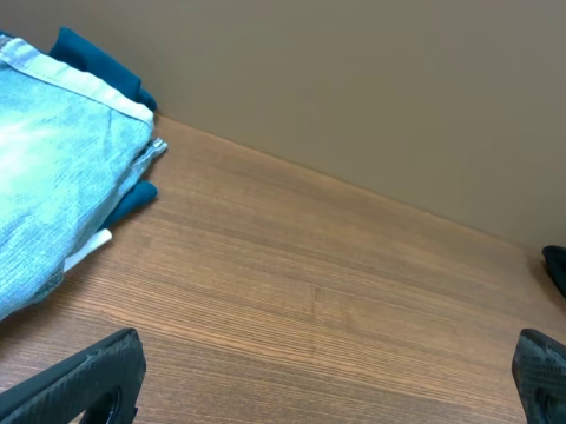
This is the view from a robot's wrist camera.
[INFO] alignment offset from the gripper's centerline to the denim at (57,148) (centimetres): left by 25; down by 3
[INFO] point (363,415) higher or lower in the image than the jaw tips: lower
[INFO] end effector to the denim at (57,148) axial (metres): 0.27
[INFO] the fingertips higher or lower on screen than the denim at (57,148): lower
